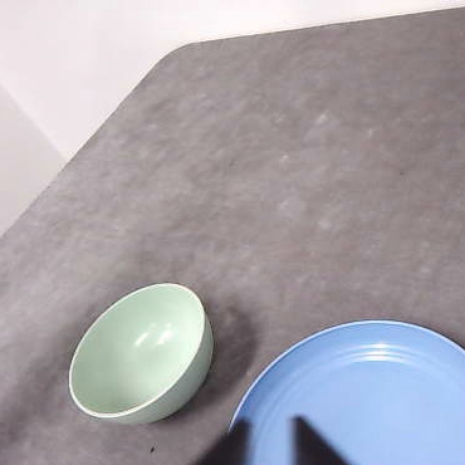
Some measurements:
The left/right displacement of the green bowl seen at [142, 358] relative to the tool tip is 12.4 centimetres to the left.
Distance from the claw tips to the blue plate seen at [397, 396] is estimated at 30.9 centimetres.
Depth-wise, along the approach, the green bowl lies in front of the fingers by 39.2 centimetres.
